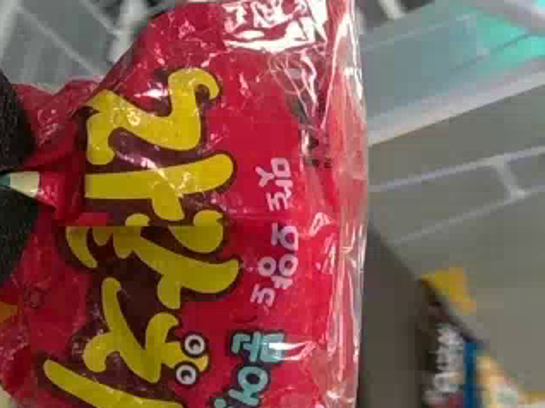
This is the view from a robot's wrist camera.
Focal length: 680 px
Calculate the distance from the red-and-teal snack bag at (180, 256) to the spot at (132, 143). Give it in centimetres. About 3cm, straight-line.
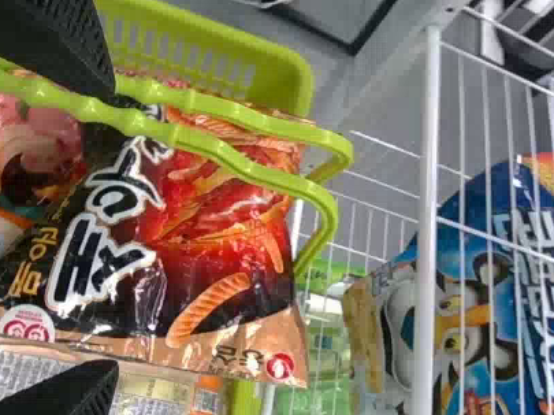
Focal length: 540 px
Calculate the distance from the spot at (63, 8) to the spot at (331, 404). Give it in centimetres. About 75cm, straight-line.
